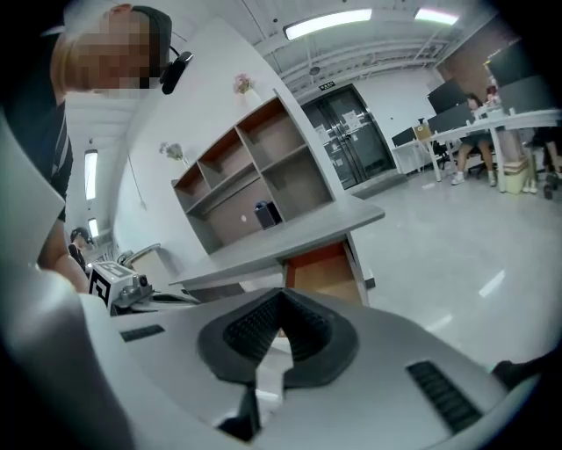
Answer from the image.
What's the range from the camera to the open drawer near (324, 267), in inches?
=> approx. 14.1 inches
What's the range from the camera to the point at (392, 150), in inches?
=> approx. 88.9 inches
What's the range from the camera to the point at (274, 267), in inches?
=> approx. 14.8 inches
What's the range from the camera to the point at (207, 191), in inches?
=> approx. 33.1 inches
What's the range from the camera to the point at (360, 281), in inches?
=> approx. 9.4 inches
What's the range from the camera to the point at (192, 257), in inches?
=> approx. 45.5 inches
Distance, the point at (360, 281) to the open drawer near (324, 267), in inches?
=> approx. 5.0 inches
